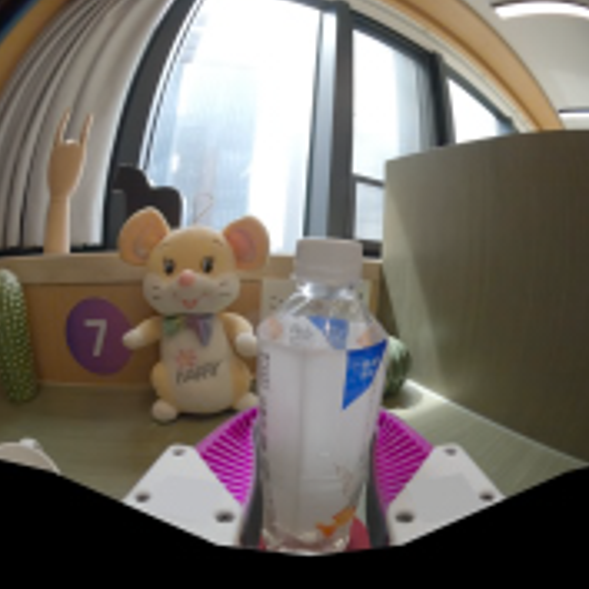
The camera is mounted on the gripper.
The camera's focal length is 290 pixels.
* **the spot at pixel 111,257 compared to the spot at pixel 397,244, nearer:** spot at pixel 111,257
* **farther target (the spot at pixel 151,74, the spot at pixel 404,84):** spot at pixel 404,84
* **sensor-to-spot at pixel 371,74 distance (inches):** 44.6
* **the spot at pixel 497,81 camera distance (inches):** 45.8
